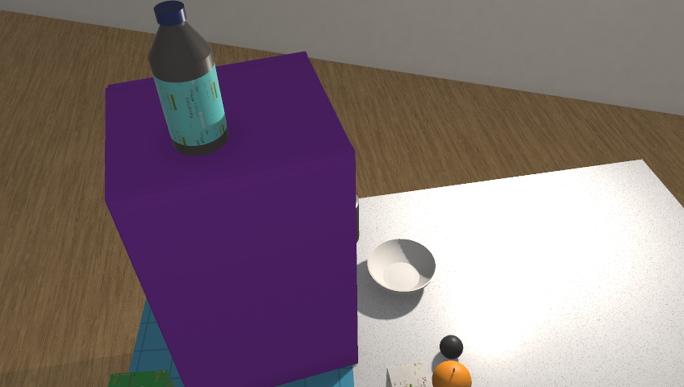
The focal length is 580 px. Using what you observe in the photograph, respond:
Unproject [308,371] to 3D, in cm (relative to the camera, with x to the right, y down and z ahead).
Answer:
(-5.5, 29.5, 96.3)

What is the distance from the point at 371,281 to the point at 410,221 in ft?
0.598

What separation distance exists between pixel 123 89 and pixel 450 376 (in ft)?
2.104

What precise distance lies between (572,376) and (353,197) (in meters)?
0.534

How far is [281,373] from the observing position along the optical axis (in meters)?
0.944

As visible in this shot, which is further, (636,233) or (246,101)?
(636,233)

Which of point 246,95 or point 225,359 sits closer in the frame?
point 246,95

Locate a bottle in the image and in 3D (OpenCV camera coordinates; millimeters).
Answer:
(187, 83), at (-162, -115, 608)

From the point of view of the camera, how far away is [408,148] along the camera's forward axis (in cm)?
284.1

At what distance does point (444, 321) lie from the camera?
1049mm

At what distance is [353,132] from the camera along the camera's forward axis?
9.663 ft

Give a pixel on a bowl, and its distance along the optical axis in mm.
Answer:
[402,265], 1140 mm

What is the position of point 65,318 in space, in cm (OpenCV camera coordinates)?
(-103.0, 46.8, 216.7)

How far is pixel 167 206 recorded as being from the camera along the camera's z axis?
646 mm

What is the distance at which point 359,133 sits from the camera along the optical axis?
9.643 ft

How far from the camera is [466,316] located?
1056 millimetres

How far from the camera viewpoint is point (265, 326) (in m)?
0.847

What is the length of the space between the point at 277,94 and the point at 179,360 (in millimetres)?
409

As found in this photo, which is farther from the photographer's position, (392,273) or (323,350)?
(392,273)

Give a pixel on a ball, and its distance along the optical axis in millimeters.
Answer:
[451,347], 969 millimeters
